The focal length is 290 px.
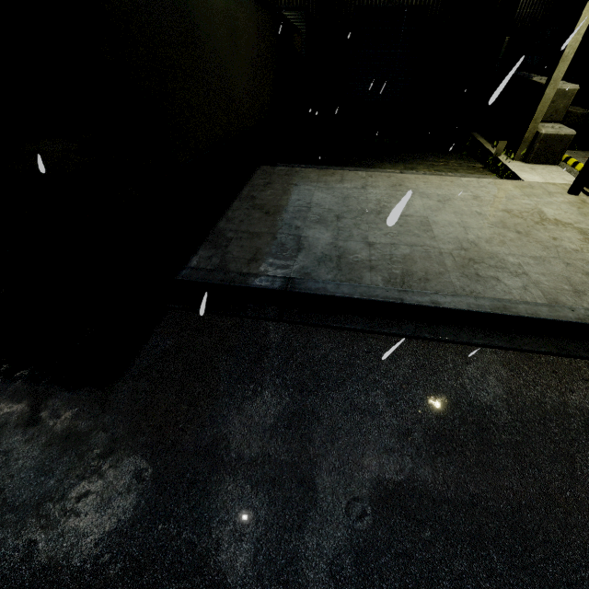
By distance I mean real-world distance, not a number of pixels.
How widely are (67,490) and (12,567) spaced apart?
0.54 meters

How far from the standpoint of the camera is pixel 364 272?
15.6ft

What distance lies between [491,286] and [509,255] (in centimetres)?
112

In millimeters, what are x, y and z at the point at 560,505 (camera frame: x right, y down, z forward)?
(2382, 1888, 2633)

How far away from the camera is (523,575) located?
90.3 inches

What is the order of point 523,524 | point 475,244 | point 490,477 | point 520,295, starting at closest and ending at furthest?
point 523,524
point 490,477
point 520,295
point 475,244

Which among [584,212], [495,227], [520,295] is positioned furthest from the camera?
[584,212]

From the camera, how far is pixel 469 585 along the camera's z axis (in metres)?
2.25

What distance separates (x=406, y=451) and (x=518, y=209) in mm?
6205

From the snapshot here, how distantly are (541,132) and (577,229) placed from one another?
504 cm

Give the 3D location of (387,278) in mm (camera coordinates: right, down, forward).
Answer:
(1471, -254, 4637)

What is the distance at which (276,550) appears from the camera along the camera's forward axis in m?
2.40

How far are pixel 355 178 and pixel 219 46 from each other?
4137 millimetres

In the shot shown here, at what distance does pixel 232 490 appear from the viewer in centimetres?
271

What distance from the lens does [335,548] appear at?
95.0 inches

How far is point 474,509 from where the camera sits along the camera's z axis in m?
2.61

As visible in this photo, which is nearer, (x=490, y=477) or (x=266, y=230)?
(x=490, y=477)

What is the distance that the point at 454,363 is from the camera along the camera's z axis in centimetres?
376

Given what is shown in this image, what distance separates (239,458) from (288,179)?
6686mm

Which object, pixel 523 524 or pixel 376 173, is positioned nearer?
pixel 523 524

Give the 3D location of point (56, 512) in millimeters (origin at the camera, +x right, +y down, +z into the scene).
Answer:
(-2091, 1913, 2588)

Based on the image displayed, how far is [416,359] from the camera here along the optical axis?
381cm
